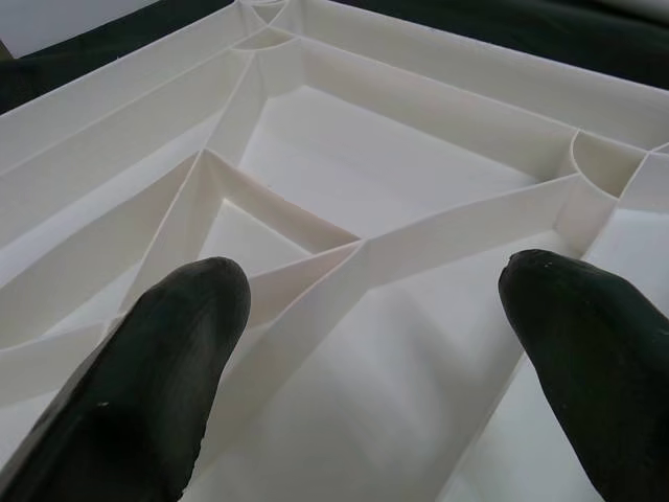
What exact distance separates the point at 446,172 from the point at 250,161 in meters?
0.100

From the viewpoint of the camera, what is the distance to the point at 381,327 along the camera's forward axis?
0.528ft

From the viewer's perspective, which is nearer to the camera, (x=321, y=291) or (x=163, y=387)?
(x=163, y=387)

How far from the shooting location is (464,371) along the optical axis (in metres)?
0.148

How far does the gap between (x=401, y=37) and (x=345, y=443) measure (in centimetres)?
21.7

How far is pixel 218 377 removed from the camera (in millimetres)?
83

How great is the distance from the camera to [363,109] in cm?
24.6

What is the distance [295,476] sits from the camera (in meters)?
0.130

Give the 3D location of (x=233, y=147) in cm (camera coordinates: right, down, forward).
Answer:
(-5.4, -5.3, 22.3)

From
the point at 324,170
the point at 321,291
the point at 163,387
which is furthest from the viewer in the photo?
the point at 324,170

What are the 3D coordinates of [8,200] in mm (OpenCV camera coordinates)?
(-142, -21, 183)

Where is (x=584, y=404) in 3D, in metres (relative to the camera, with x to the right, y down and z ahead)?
(0.043, 0.027, 0.073)

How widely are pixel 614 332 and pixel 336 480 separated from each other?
96 millimetres

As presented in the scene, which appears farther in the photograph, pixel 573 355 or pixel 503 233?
pixel 503 233

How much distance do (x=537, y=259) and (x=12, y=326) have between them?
17.7cm

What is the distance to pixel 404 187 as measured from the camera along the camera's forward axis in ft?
0.664

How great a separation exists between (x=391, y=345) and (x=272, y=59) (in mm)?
185

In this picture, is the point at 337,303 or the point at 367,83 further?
the point at 367,83

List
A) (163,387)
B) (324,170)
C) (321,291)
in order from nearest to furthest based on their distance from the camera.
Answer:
(163,387) → (321,291) → (324,170)

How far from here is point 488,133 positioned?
0.209 metres

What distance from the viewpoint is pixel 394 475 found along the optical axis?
0.128 m

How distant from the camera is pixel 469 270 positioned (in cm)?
17.3

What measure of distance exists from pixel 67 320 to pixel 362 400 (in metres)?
0.119
